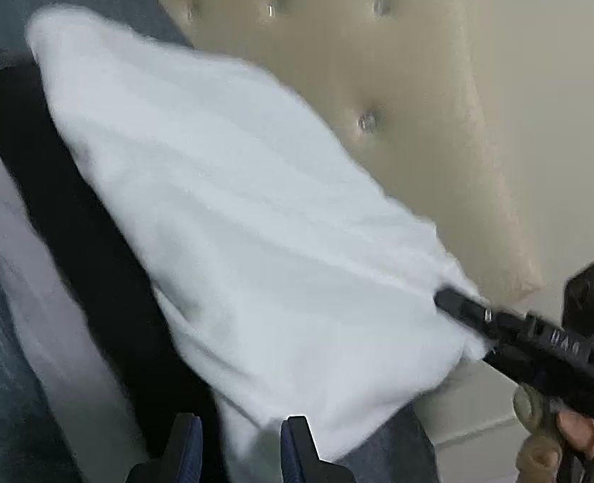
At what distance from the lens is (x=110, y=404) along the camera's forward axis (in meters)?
0.169

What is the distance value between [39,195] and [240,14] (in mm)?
426

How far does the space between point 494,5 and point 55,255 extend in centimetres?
48.8

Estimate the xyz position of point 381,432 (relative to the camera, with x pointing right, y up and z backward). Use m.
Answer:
(0.094, -0.198, -0.426)

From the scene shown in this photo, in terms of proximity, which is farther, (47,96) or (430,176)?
(430,176)

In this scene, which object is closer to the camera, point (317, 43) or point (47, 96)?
point (47, 96)

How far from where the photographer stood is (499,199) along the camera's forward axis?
44.8 centimetres

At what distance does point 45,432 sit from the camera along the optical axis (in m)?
0.202

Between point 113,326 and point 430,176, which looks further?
point 430,176

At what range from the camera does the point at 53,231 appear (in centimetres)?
19.1

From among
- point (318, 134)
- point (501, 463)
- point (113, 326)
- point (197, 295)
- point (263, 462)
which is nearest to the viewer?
point (263, 462)

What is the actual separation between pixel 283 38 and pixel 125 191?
39.4 centimetres

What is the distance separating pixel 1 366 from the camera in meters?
0.203

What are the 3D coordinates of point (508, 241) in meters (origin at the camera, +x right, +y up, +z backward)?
(0.236, 0.006, -0.446)

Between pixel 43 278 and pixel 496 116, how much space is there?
1.497ft

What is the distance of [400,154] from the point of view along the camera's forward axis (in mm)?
485

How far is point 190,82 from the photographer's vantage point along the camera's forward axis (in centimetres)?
27.0

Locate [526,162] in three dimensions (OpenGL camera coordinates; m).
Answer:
(0.252, 0.093, -0.428)

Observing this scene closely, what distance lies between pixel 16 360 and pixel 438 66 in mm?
480

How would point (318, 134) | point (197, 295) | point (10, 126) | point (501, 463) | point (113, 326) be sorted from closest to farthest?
1. point (197, 295)
2. point (113, 326)
3. point (10, 126)
4. point (318, 134)
5. point (501, 463)

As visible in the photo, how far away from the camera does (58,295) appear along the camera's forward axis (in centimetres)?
18.6

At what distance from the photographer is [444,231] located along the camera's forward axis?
18.95 inches

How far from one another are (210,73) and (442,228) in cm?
31.3
